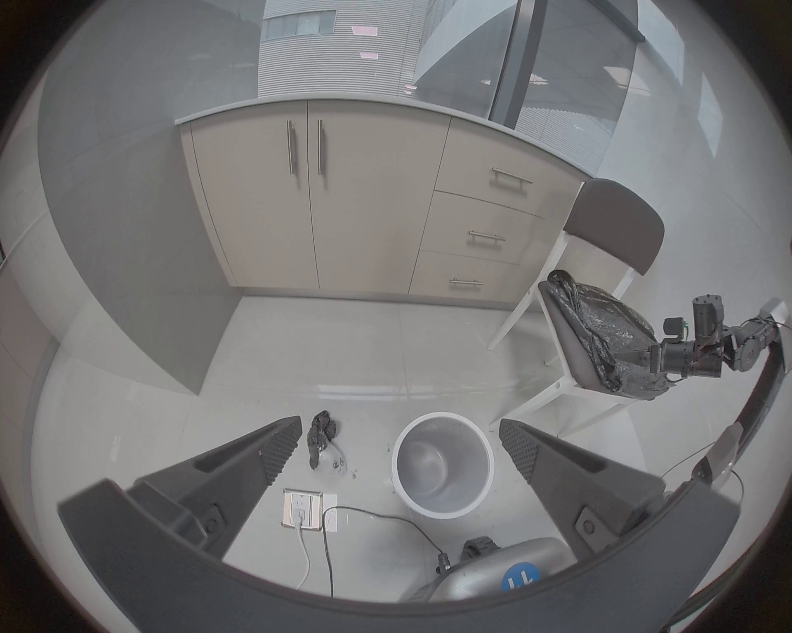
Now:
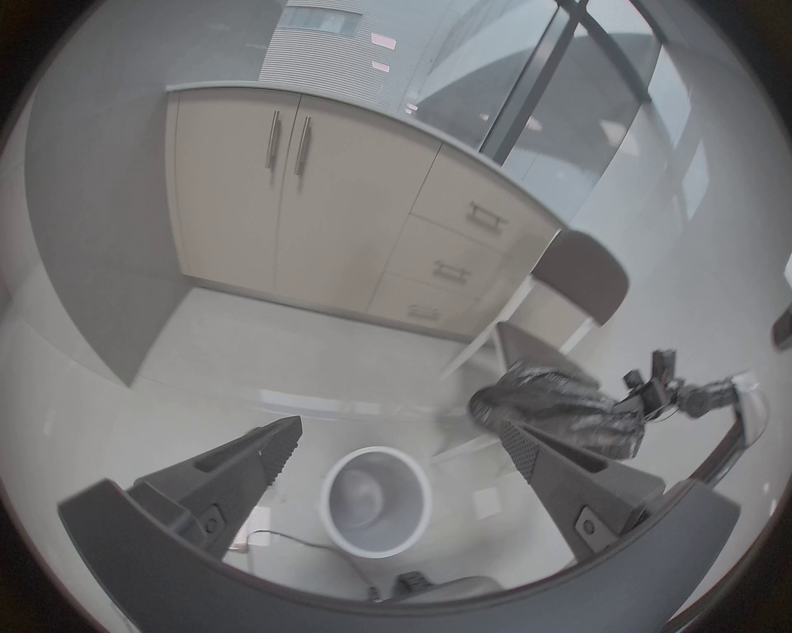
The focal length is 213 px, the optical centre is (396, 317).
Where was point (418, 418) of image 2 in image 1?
[472, 388]
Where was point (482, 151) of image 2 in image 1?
[491, 117]
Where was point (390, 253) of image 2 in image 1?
[422, 232]
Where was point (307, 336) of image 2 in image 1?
[356, 324]
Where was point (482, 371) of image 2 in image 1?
[532, 336]
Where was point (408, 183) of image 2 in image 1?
[427, 161]
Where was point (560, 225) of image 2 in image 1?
[585, 176]
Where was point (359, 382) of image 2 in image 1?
[412, 360]
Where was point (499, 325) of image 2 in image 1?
[540, 287]
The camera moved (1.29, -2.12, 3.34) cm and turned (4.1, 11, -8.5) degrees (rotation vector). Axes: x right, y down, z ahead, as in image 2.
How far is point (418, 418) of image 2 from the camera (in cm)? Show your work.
In image 1: (472, 388)
Lens distortion: small
Corrected for the turn = (472, 388) rotated by (-4.1, -11, 8.5) degrees = (418, 409)
Parallax in y = 409 − 418 = -9 px, too small to triangulate
Depth ≈ 77.7 cm
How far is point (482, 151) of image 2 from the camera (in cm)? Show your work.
In image 1: (491, 117)
Lens distortion: too large to triangulate
Depth ≈ 86.8 cm
